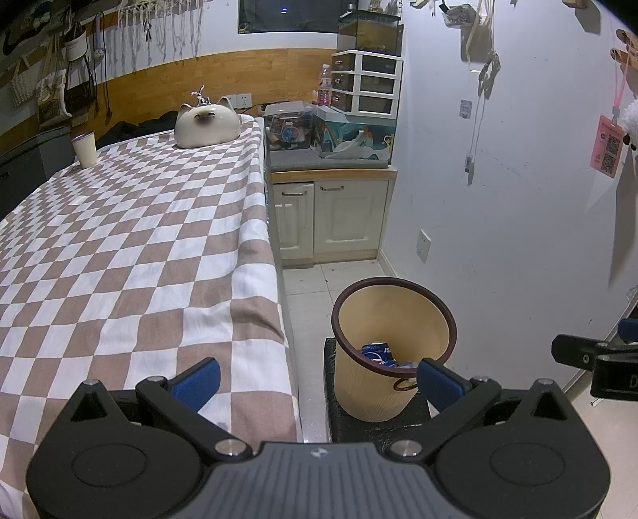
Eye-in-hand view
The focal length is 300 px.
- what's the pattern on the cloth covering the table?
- It has a brown and white checkered pattern.
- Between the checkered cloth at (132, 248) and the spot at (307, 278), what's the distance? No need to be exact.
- 116 centimeters
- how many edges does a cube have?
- A cube has 12 edges.
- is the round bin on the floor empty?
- No, something's in it.
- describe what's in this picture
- A robot gripper with blue pads faces a beige bin holding a blue can, beside a table with a checked cloth, a cup and a cat-shaped item, with cabinets and clear tubs behind.
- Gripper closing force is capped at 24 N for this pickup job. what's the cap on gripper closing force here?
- The closing force is capped at 24 N.
